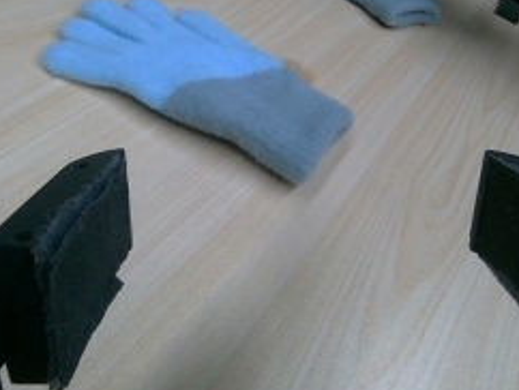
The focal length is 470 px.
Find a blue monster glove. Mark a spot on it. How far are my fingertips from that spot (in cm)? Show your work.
Where the fingertips would meet: pixel (301, 178), depth ≈ 11.4 cm
Blue monster glove: pixel (155, 54), depth ≈ 20.7 cm
Forward = object depth − fingertip depth = 20.7 − 11.4 = 9.3 cm
Right of the fingertips ≈ -5.7 cm
Down from the fingertips ≈ -4.9 cm
Straight-line distance = √(forward² + right² + down²) = √(9.3² + (-5.7)² + (-4.9)²) = 12.0 cm
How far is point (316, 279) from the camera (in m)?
0.167
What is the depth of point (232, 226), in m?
0.172
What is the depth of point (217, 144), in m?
0.196
